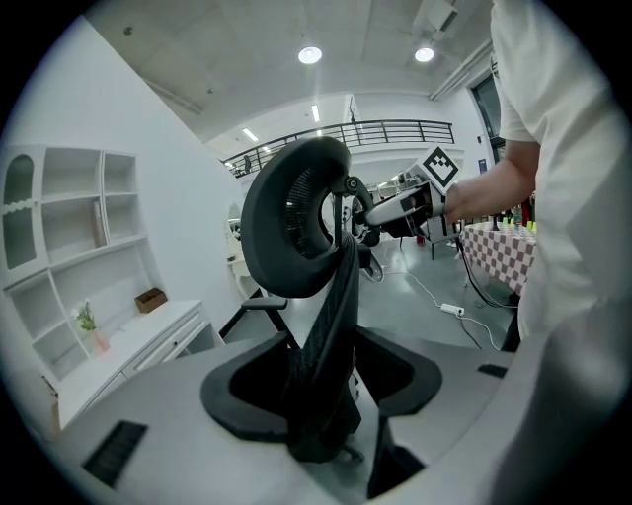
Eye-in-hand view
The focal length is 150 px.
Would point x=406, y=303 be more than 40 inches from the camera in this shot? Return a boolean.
true
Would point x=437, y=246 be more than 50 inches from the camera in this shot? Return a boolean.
true
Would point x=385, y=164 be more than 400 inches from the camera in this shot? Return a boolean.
false
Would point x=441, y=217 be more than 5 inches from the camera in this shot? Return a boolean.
true
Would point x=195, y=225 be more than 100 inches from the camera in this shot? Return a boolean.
false
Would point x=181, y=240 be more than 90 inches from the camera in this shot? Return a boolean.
false
